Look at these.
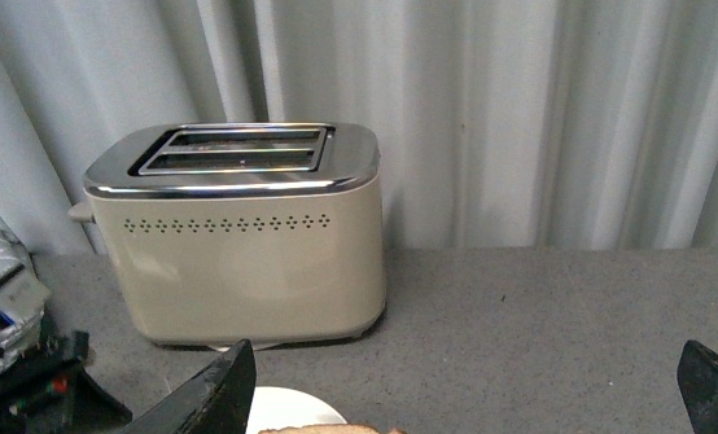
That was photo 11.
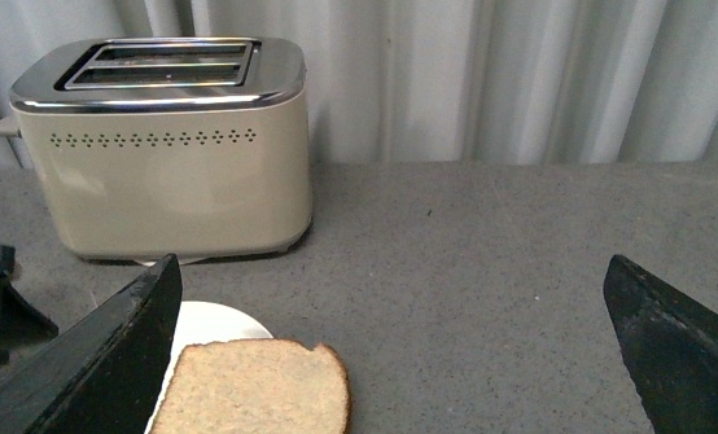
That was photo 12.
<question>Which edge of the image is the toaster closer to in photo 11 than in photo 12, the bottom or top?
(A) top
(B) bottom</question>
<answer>(B)</answer>
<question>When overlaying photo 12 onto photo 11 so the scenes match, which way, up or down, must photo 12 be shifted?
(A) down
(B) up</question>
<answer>(A)</answer>
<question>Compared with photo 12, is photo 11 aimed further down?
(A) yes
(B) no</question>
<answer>(B)</answer>
